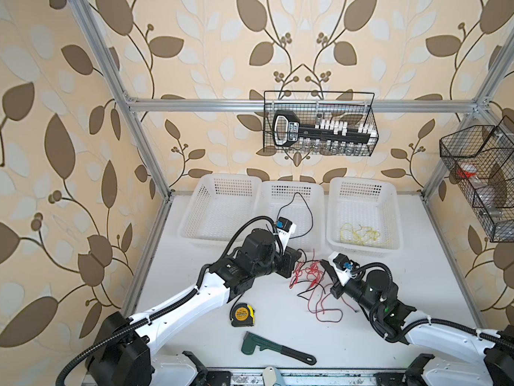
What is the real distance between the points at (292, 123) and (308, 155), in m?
0.292
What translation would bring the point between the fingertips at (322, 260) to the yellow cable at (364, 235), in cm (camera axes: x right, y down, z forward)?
20.3, -5.9, 25.5
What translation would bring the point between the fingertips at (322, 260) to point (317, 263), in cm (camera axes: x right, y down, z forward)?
-1.3, 1.1, 1.4
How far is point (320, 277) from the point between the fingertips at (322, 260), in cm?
9.5
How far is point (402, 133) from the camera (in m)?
1.021
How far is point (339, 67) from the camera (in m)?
0.850
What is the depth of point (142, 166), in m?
1.087
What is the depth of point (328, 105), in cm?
91.1
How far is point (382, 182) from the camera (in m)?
1.135
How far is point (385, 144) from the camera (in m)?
1.055
